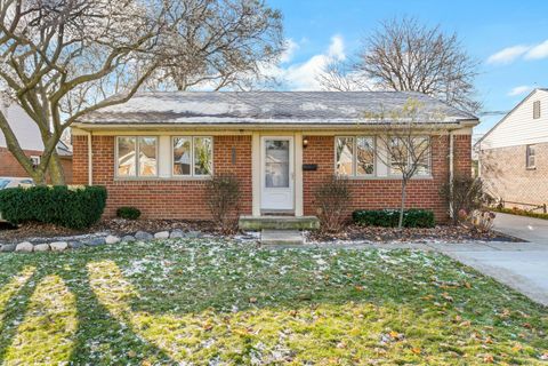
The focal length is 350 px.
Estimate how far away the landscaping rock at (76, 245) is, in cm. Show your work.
Edges: (68, 244), (84, 244)
Physical size ~ 32.9 cm
Size in pixels = 84 - 68 = 16 px
Depth = focal length * physical size / size in pixels = 350 * 32.9 / 16 = 719.7 cm
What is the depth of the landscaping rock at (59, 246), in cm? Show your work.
Edges: (49, 245), (67, 245)
Physical size ~ 36.4 cm
Size in pixels = 67 - 49 = 18 px
Depth = focal length * physical size / size in pixels = 350 * 36.4 / 18 = 707.8 cm
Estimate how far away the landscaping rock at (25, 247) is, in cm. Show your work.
Edges: (15, 246), (33, 246)
Physical size ~ 36.0 cm
Size in pixels = 33 - 15 = 18 px
Depth = focal length * physical size / size in pixels = 350 * 36.0 / 18 = 700.0 cm
